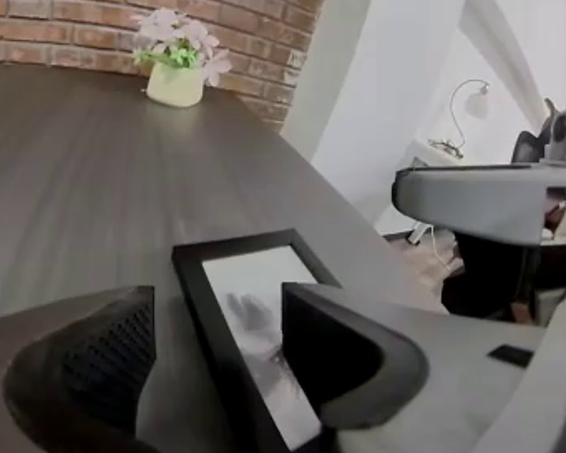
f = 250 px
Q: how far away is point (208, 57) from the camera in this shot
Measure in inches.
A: roughly 14.1 inches
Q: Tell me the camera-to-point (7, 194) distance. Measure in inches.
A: roughly 5.0 inches
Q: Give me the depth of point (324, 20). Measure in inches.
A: roughly 22.9 inches
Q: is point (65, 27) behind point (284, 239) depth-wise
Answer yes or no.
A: yes
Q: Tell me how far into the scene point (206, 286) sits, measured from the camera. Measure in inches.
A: roughly 6.3 inches
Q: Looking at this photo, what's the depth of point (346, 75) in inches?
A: roughly 22.5 inches
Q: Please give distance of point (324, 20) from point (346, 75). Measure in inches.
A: roughly 8.2 inches
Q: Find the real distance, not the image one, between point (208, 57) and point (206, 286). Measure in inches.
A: roughly 15.6 inches
